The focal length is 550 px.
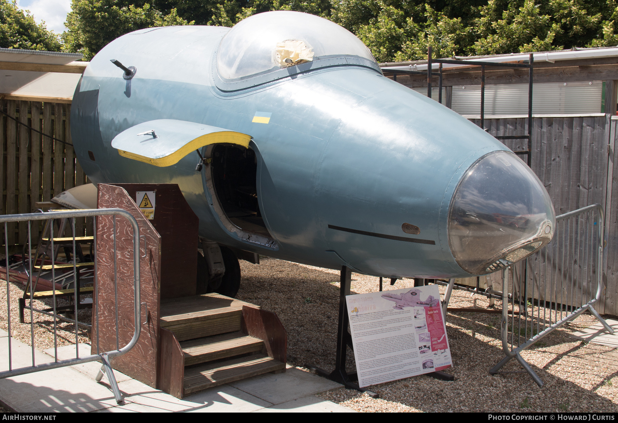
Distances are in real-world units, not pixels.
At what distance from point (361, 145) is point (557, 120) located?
438 cm

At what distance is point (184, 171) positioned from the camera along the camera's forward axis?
14.9 feet

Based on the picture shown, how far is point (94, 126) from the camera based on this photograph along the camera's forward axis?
5453mm

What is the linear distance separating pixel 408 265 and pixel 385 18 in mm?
16222

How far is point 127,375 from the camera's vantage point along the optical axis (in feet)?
14.4

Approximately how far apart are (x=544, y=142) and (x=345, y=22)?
1492 centimetres

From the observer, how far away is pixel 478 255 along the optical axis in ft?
11.3

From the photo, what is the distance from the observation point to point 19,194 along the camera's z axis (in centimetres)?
917

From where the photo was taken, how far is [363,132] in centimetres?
367

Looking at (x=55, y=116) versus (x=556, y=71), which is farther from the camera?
(x=55, y=116)

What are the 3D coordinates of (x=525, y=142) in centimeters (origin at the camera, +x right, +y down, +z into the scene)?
(286, -92, 727)

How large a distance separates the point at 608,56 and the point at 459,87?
2.00 meters

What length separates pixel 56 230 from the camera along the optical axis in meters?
9.58

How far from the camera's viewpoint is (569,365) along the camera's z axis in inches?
201

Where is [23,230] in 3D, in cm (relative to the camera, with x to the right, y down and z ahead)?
(-481, 32, 923)

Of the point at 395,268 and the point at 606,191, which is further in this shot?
the point at 606,191

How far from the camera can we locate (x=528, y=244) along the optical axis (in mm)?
3438

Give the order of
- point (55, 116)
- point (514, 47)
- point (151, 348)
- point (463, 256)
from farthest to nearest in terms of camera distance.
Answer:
point (514, 47)
point (55, 116)
point (151, 348)
point (463, 256)

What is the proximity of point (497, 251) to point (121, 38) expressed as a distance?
15.3 ft

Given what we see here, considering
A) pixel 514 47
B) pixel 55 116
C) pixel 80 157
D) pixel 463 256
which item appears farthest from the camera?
pixel 514 47

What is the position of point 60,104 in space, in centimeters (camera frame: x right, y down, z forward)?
(-431, -184, 949)

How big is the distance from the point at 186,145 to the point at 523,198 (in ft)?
7.46

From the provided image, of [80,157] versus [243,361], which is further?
[80,157]
